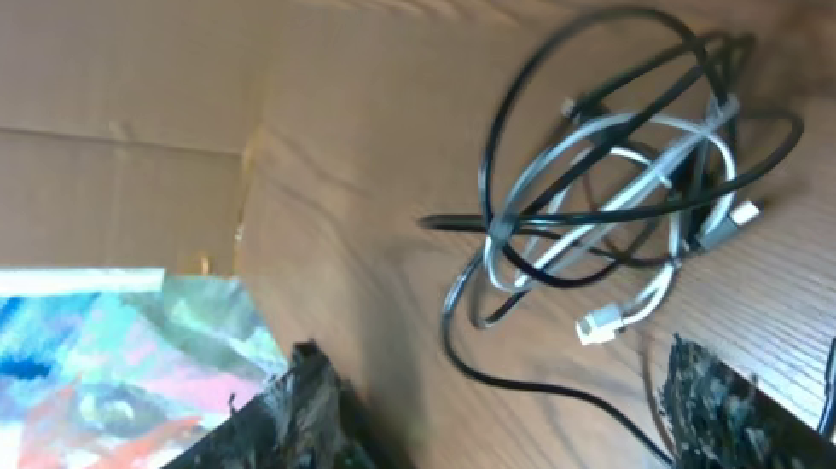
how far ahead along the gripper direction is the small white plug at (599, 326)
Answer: 7.7 inches
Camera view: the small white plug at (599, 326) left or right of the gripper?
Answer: right
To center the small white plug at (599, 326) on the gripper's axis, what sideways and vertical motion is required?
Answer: right 2.6 inches, down 5.1 inches
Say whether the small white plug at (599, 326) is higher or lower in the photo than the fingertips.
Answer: higher
